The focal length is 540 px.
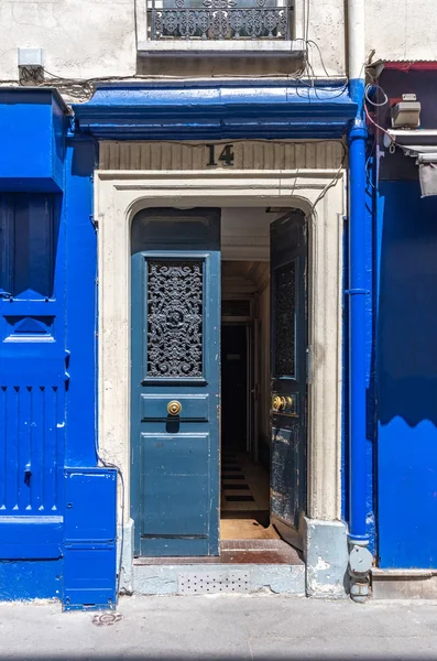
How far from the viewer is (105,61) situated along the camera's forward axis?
4.53 metres

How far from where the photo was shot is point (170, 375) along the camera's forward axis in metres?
4.71

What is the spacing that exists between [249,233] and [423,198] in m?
2.29

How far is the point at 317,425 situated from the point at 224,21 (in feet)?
11.6

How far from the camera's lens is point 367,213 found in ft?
14.9

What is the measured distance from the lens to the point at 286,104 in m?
4.29

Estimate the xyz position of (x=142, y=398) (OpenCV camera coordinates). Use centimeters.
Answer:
(-66, 59, 468)

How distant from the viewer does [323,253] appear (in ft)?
14.8

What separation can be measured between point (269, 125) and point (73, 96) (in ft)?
5.49

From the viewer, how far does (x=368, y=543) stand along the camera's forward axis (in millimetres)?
4383

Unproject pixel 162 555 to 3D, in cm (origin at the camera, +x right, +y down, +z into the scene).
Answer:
(-49, 195, 464)

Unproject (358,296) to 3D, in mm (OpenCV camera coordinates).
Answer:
(1147, -276, 4395)

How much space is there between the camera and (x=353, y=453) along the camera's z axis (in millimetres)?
4375

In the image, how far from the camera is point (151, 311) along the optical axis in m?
4.73

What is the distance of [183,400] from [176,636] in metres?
1.80

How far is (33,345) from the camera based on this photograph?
444 centimetres

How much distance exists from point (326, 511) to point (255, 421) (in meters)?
4.44

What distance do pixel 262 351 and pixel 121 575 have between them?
197 inches

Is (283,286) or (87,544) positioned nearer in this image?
(87,544)
